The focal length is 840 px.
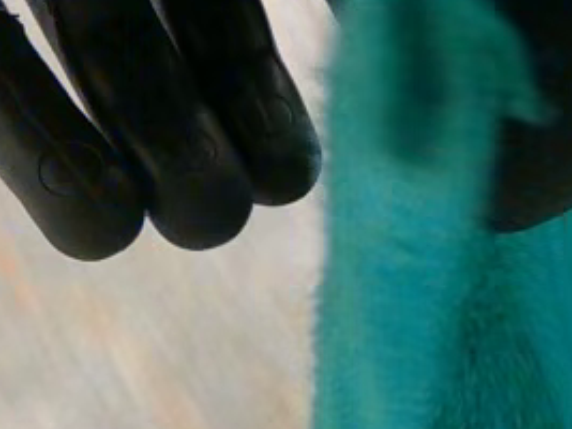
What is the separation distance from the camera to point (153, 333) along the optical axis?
0.523 meters

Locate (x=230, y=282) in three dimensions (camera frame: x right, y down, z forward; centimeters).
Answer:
(-3.5, 4.3, 53.2)

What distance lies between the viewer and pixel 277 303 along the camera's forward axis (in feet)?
1.739

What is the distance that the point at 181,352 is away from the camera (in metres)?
0.521

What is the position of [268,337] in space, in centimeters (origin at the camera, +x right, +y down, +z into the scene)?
(-1.1, 7.7, 52.4)

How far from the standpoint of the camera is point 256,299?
53.0 centimetres

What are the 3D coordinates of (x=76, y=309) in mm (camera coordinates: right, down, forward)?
(-132, 60, 526)

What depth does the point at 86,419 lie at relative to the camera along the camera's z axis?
510mm

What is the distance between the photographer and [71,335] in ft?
1.711

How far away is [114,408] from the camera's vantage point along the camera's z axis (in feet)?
1.678

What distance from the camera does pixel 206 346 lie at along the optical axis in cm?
52.2

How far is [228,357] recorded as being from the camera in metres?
0.521
